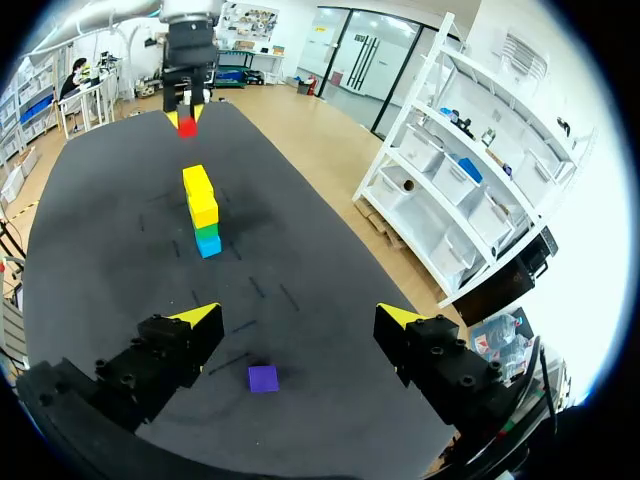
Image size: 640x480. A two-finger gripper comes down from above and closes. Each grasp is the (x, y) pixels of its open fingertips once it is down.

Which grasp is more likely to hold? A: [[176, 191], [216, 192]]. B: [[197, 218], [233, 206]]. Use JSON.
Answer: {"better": "A", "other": "finger_hits_object"}

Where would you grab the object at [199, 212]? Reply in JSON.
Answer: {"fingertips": [[182, 209], [218, 199]]}

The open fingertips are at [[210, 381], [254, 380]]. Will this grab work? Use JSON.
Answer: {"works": false, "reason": "finger_hits_object"}

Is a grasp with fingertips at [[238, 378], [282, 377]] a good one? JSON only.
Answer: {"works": true}

